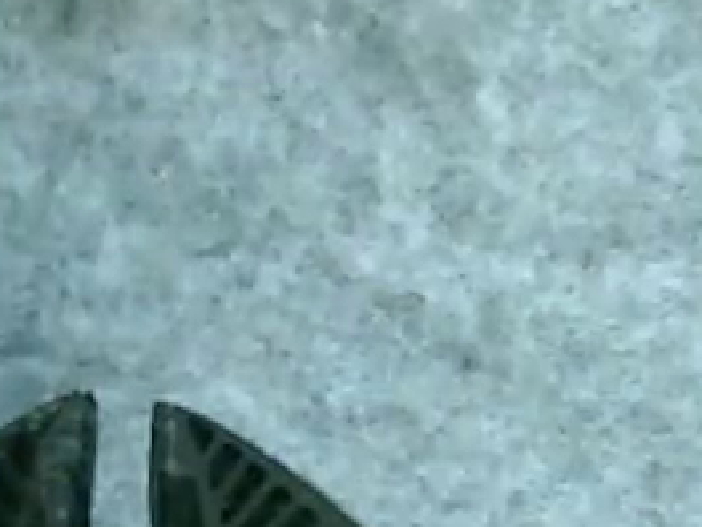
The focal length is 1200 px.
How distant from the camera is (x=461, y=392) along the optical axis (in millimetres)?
134

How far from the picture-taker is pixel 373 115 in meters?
0.13

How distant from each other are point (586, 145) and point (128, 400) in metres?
0.06

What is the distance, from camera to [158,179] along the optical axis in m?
0.13

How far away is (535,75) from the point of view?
138 millimetres

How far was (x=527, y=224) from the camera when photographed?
0.14 meters

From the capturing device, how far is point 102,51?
4.98 inches

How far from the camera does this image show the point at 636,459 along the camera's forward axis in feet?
0.46

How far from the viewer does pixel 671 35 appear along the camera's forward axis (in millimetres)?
142

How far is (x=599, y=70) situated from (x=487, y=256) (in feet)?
0.08

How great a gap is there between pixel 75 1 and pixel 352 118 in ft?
0.11

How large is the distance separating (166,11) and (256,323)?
0.116 ft

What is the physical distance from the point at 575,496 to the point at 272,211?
0.150 ft

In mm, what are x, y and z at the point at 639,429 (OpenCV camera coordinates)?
(32, 18, 139)

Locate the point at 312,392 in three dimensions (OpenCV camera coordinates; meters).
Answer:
(-0.004, 0.014, 0.130)

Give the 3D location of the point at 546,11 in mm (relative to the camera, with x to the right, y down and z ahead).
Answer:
(22, -29, 139)

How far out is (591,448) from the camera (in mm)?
138
